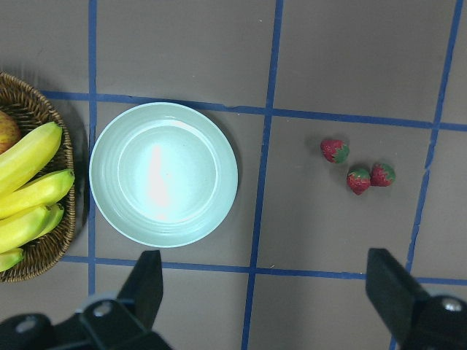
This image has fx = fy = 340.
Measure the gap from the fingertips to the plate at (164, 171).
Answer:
13.3 inches
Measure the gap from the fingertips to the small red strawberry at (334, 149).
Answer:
12.9 inches
